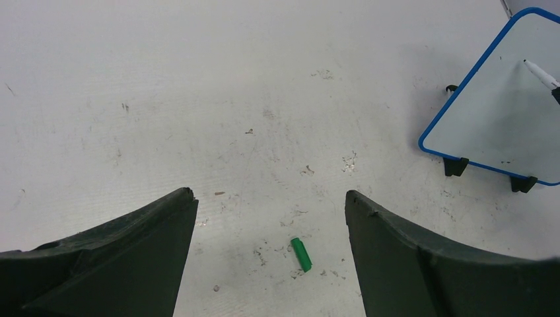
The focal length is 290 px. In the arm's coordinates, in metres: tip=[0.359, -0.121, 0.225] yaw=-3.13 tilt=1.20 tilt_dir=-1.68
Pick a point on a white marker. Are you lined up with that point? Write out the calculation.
White marker: at (545, 77)
Going straight down, the gripper lands at: (220, 225)
Offset right in the picture ~ 0.358 m
Offset up in the picture ~ 0.175 m
Picture right, in the arm's axes = (cos(yaw), sin(yaw)) = (cos(-3.13), sin(-3.13)) = (-1.000, -0.012)
Picture up, in the arm's axes = (-sin(yaw), cos(yaw)) = (0.012, -1.000)
Move = offset right * picture right + offset up * picture up = 0.358 * (-1.000, -0.012) + 0.175 * (0.012, -1.000) = (-0.356, -0.179) m
Target = tip + move = (0.359, -0.121) + (-0.356, -0.179) = (0.003, -0.300) m
Length of the move = sqrt((-0.356)**2 + (-0.179)**2) = 0.398 m
Lined up (within 0.02 m)? 0.398 >= 0.02, so no
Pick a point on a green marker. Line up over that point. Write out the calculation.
Green marker: at (302, 255)
Going straight down, the gripper lands at: (220, 225)
Offset right in the picture ~ 0.101 m
Offset up in the picture ~ -0.035 m
Picture right, in the arm's axes = (cos(yaw), sin(yaw)) = (cos(-3.13), sin(-3.13)) = (-1.000, -0.012)
Picture up, in the arm's axes = (-sin(yaw), cos(yaw)) = (0.012, -1.000)
Move = offset right * picture right + offset up * picture up = 0.101 * (-1.000, -0.012) + (-0.035) * (0.012, -1.000) = (-0.101, 0.034) m
Target = tip + move = (0.359, -0.121) + (-0.101, 0.034) = (0.258, -0.087) m
Length of the move = sqrt((-0.101)**2 + 0.034**2) = 0.107 m
Lined up before the move (within 0.02 m)? 0.107 >= 0.02, so no
